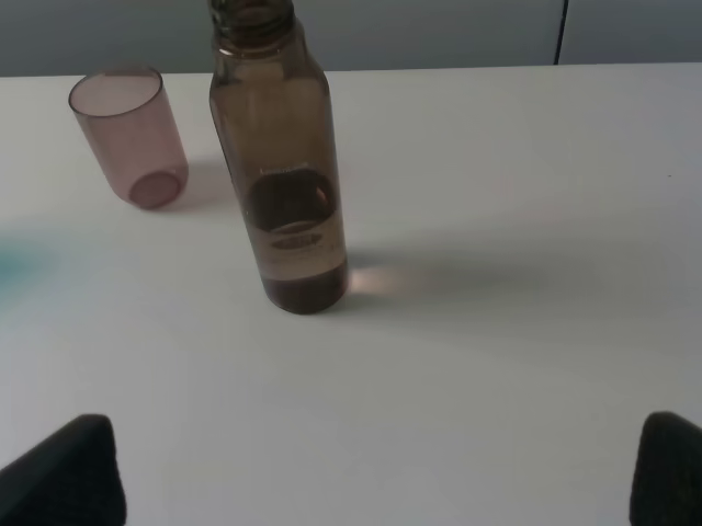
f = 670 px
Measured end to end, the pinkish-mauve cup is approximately 11.7 centimetres.
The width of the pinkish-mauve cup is 7.0 centimetres.
